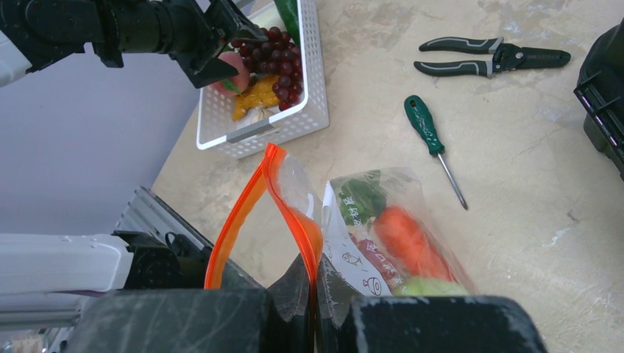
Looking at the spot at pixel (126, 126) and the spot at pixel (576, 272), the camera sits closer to the spot at pixel (576, 272).
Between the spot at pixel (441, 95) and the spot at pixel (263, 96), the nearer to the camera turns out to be the spot at pixel (441, 95).
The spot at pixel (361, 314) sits 1.3 inches from the camera.
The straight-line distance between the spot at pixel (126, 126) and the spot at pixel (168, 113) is 3.4 inches.
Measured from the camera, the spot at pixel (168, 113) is 26.9 inches away.
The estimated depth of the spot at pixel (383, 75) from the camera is 18.8 inches.
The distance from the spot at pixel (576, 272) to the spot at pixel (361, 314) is 14.5 inches.
